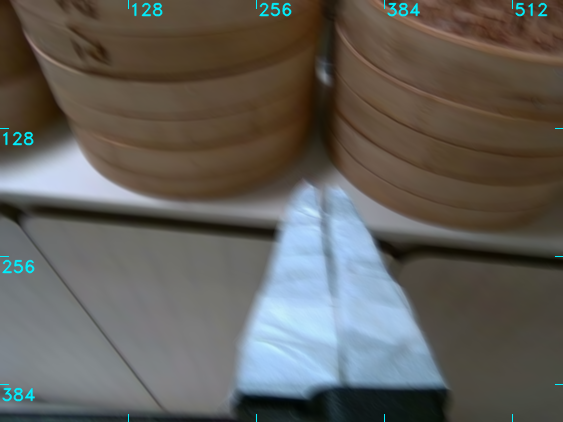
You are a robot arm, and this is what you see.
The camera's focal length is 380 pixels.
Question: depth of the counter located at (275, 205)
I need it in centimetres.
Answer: The counter located at (275, 205) sits about 36.2 cm away.

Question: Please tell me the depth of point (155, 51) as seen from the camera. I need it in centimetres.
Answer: Looks like 25.4 cm.

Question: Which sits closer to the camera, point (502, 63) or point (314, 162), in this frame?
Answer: Point (502, 63) is closer to the camera.

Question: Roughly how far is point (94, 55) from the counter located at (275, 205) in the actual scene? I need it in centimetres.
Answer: I'd say 18.7 cm.

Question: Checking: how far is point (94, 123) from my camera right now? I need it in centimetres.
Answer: It's 30.9 cm away.

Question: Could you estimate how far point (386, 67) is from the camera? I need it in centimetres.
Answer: Its depth is about 28.2 cm.

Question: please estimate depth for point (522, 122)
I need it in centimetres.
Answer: 26.6 cm, roughly.

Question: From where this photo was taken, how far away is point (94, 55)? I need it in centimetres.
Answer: Depth: 25.8 cm.

